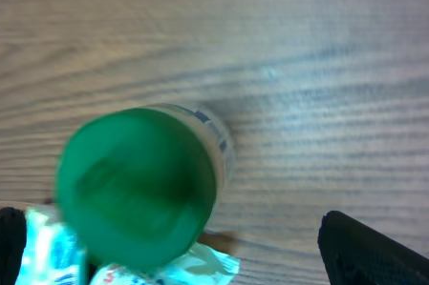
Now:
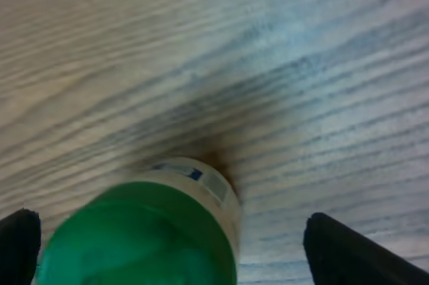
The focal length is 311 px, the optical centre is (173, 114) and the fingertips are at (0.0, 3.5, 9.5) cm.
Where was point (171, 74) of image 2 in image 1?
[248, 68]
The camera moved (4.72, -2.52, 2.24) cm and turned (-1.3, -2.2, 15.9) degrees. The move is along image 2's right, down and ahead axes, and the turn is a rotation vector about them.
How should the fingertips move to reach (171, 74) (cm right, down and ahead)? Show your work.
Same point in image 1: (248, 68)
Lens distortion: small
Corrected for the turn = (248, 68) rotated by (1.3, 2.2, -15.9) degrees = (244, 40)
Shift in x = 244 - 171 = 73 px
Pixels from centre = 244 - 173 = 71 px
Depth = (focal length · move right - pixels from centre · move ahead) / shift = (311 · 4.72 - 71 · 2.24) / 73 = (1467.92 - 159.04) / 73 = 1308.88 / 73 = 17.9 cm
Right of the camera = (x - centre x) · depth / focal length = (171 - 173) · 17.9 / 311 = -0.1 cm
Down from the camera = (y - centre y) · depth / focal length = (74 - 114) · 17.9 / 311 = -2.3 cm
From the fingertips = (right, down, depth) - fingertips = (-0.1, -2.3, 17.9) - (0.0, 3.5, 9.5) = (-0.1, -5.8, 8.4) cm
Between the fingers? no
